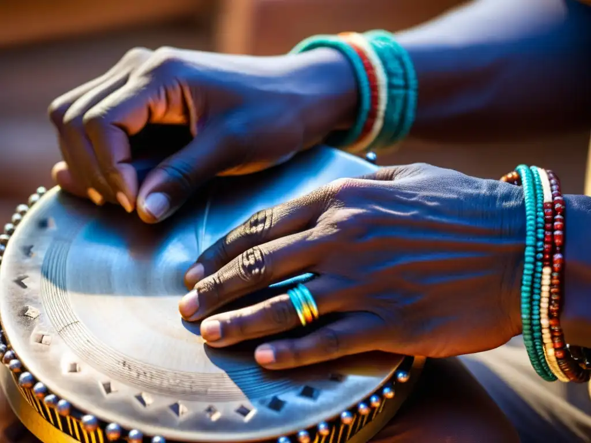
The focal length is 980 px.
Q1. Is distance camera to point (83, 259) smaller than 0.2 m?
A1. no

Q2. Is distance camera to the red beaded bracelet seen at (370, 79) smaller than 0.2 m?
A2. no

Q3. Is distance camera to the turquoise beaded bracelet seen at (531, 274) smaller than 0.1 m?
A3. no

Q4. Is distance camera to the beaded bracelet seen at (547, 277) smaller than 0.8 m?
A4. yes

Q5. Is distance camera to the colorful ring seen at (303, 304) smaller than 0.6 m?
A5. yes

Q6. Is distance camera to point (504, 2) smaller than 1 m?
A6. yes

